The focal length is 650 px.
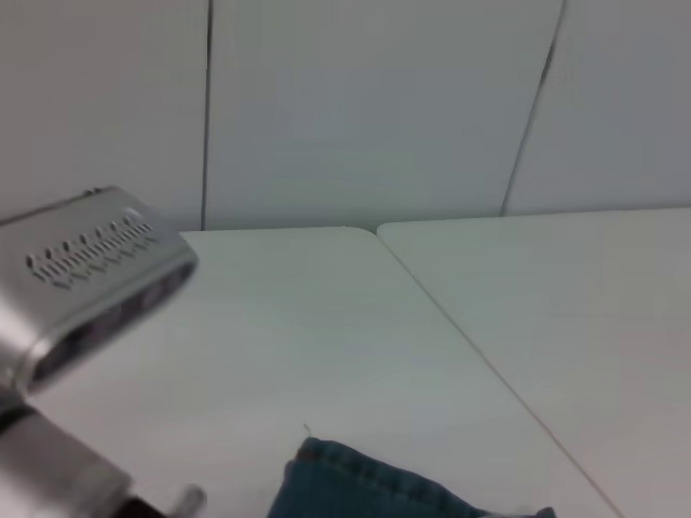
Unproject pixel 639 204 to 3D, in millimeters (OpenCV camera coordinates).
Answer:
(407, -80, 935)

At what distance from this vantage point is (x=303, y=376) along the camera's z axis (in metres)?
0.522

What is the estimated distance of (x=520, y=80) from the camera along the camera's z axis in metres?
0.759

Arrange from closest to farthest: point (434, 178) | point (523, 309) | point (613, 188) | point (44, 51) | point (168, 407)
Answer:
point (168, 407), point (44, 51), point (523, 309), point (434, 178), point (613, 188)

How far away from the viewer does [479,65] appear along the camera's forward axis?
0.731 meters

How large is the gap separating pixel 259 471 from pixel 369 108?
424 millimetres

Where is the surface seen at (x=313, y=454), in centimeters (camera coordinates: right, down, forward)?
(-2.6, 13.1, 44.1)

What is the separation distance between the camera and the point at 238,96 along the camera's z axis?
66.1 cm

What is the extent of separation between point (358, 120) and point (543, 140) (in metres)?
0.250

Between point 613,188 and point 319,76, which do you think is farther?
point 613,188

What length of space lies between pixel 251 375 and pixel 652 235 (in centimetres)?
60.6

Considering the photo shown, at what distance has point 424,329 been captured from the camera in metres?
0.604

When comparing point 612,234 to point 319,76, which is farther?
point 612,234

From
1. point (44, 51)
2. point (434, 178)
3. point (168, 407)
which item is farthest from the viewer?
point (434, 178)

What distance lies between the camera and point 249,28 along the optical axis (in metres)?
0.630

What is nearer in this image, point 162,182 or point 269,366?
point 269,366

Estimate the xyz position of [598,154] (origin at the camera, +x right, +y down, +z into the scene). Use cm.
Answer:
(32.1, -13.8, 85.9)

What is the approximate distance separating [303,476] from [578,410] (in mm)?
243

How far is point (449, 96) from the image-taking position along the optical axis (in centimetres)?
73.9

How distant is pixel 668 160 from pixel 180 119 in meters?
0.655

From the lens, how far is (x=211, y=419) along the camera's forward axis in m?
0.467

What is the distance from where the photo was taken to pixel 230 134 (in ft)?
2.230

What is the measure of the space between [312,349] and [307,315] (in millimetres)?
50
